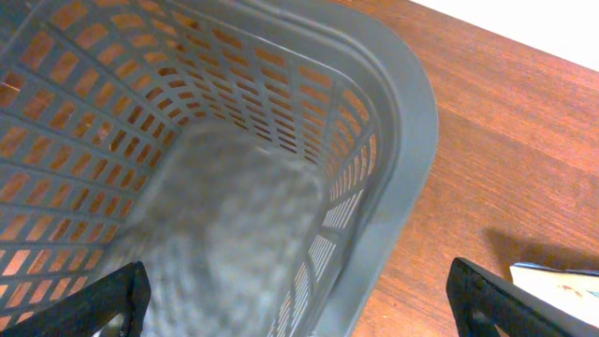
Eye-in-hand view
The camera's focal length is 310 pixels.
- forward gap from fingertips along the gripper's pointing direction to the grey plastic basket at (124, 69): 9.5 in
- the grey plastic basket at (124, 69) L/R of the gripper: left
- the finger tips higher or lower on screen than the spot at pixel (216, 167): lower
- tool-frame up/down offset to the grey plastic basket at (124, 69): up: 1.2 in
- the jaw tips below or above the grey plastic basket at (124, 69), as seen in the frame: below
